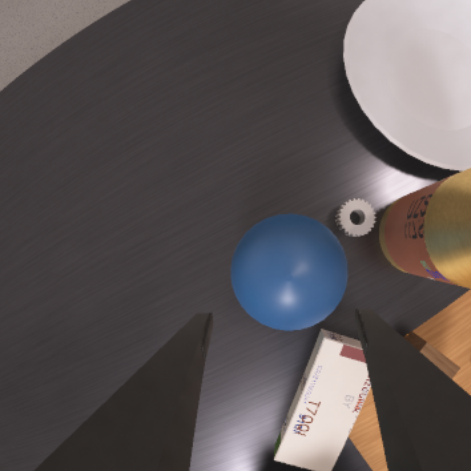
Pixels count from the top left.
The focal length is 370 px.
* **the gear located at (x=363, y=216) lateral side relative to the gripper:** right
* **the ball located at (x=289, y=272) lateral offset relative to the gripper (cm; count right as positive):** 0.3
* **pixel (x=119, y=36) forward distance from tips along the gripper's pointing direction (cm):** 19.1
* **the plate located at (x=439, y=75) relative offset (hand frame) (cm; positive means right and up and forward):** 12.0, 8.8, 16.0
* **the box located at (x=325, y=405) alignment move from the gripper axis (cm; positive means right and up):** 2.7, -10.9
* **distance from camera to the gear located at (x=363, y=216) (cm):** 22.9
